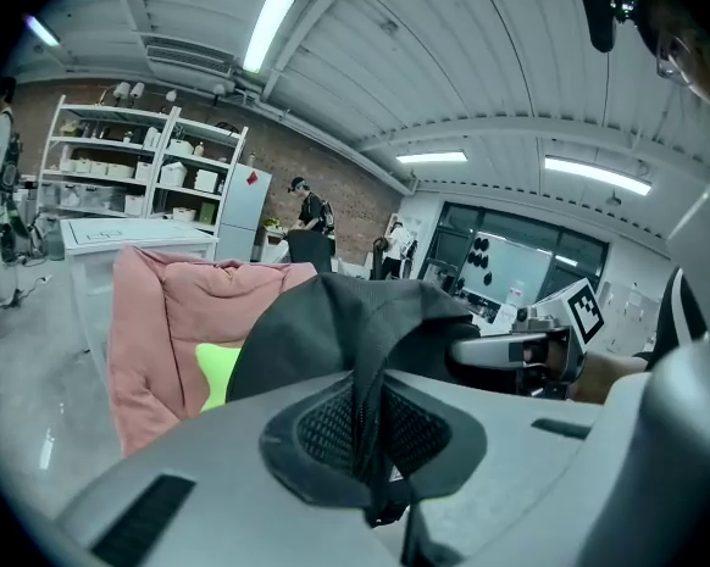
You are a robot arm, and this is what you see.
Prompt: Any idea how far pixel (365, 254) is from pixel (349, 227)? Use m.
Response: 0.93 m

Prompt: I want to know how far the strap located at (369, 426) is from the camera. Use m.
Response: 0.10 m

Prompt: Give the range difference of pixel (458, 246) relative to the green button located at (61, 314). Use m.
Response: The camera can't see the green button from here.

